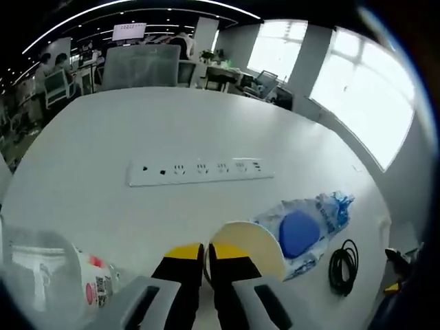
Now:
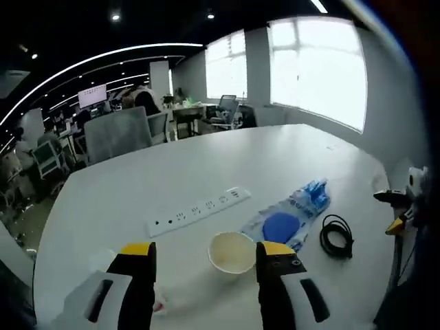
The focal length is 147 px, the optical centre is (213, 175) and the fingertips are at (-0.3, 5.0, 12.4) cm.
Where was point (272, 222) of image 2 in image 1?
[293, 221]
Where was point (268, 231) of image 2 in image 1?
[286, 232]
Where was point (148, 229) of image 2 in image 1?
[130, 174]
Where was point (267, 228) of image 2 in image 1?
[286, 228]
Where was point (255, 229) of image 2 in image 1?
[273, 222]
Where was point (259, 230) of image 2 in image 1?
[277, 226]
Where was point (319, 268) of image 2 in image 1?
[317, 295]
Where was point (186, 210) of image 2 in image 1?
[189, 164]
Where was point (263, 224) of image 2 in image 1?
[282, 220]
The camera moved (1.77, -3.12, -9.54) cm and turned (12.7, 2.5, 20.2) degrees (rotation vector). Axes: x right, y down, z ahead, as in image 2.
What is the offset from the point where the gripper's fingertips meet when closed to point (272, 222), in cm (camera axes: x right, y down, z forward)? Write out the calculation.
Same point in image 1: (293, 221)
Lens distortion: too large to triangulate
Depth ~ 29.4 cm
Right of the camera ~ 13.1 cm
Down from the camera ~ 10.4 cm
Offset = (right, down, depth) - fingertips = (13.1, 10.4, 29.4) - (-0.3, 5.0, 12.4) = (13.4, 5.4, 17.0) cm
If I closed now, would that point be between the fingertips? no
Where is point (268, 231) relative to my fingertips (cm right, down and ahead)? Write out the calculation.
Same point in image 1: (286, 232)
Lens distortion: too large to triangulate
Depth ~ 27.8 cm
Right of the camera ~ 11.6 cm
Down from the camera ~ 11.8 cm
Offset = (right, down, depth) - fingertips = (11.6, 11.8, 27.8) - (-0.3, 5.0, 12.4) = (11.9, 6.8, 15.4) cm
If I closed now, would that point be between the fingertips? no
